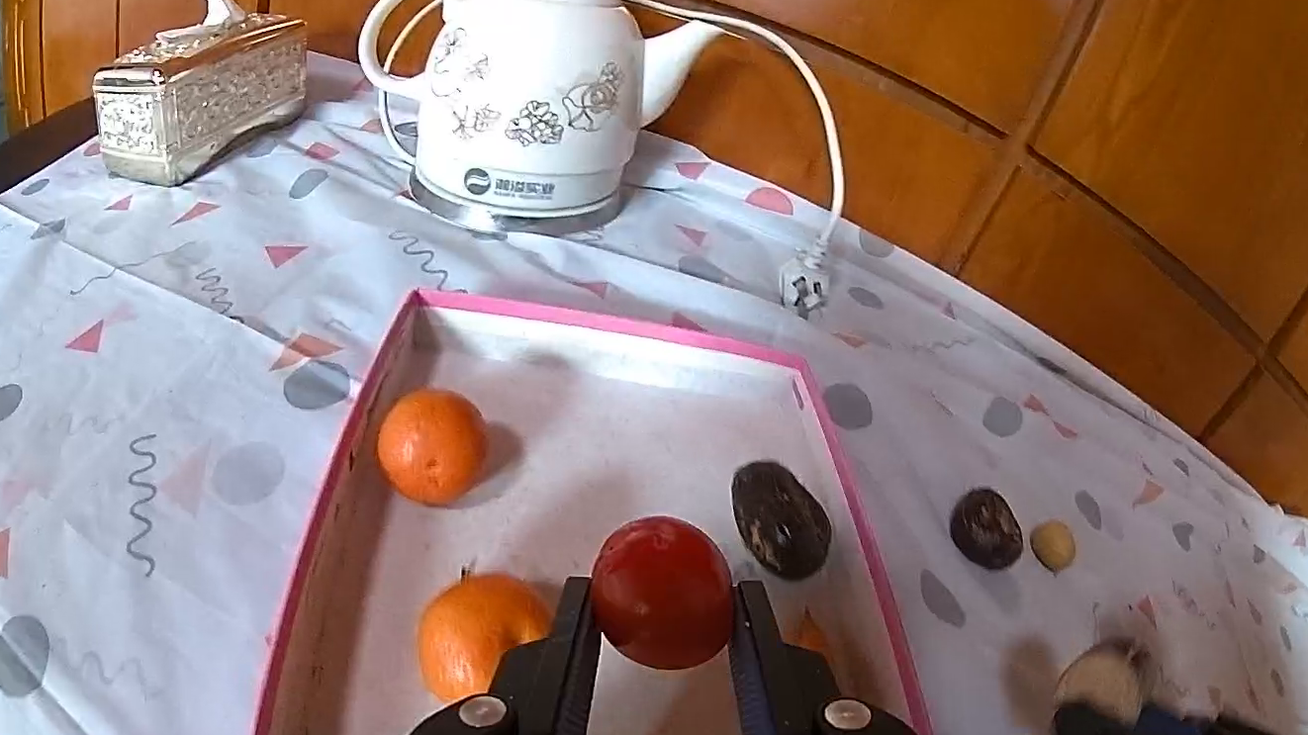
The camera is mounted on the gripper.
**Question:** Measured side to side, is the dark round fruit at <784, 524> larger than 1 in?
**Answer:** yep

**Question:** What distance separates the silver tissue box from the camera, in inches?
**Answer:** The depth of the silver tissue box is 11.3 in.

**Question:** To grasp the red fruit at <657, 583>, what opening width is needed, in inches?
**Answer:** The red fruit at <657, 583> is roughly 1.0 in across.

